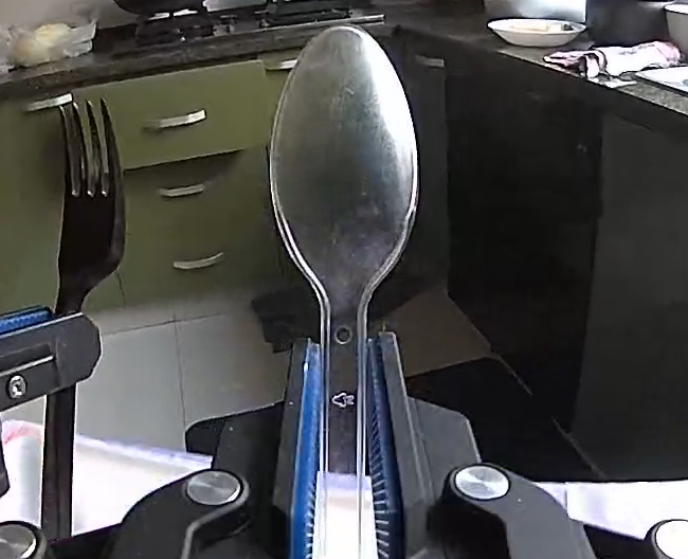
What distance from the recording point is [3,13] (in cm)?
180.1

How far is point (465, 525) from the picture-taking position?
0.079 metres

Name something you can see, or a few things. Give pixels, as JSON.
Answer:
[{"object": "clear plastic spoon", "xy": [343, 183]}]

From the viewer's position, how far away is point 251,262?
187.1 centimetres

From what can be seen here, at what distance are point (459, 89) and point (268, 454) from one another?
1.403 meters

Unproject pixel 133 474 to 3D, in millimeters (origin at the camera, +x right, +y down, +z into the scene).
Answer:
(-64, 62, 190)

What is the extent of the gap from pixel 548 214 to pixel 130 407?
109.7 centimetres

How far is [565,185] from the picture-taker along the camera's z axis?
107.9 cm

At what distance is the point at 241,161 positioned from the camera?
170.2cm

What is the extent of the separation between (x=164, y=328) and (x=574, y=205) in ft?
4.161

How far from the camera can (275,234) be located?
1843mm

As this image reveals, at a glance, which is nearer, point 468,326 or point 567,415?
point 567,415

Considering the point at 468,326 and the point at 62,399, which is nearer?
the point at 62,399

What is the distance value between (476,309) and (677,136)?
0.918 meters

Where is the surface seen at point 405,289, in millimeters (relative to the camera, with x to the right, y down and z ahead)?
(184, 31, 1946)

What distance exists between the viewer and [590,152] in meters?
0.973

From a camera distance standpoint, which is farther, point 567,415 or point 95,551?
point 567,415

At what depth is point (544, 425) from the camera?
1.353 metres
